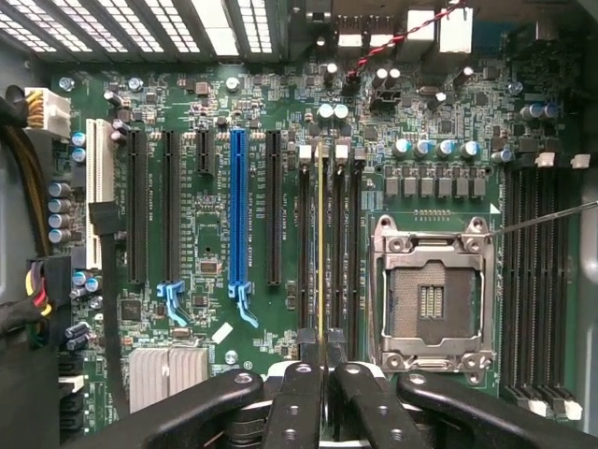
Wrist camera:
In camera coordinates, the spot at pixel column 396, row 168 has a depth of 22 cm.
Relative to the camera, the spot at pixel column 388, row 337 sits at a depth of 22 cm.
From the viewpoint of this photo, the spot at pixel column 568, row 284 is 22 cm away.
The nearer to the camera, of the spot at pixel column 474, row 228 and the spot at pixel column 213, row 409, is the spot at pixel column 213, row 409.
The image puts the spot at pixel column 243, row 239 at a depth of 22 cm.
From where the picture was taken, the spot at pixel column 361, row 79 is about 21 cm away.
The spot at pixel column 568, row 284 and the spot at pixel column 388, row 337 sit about 12 cm from each other.
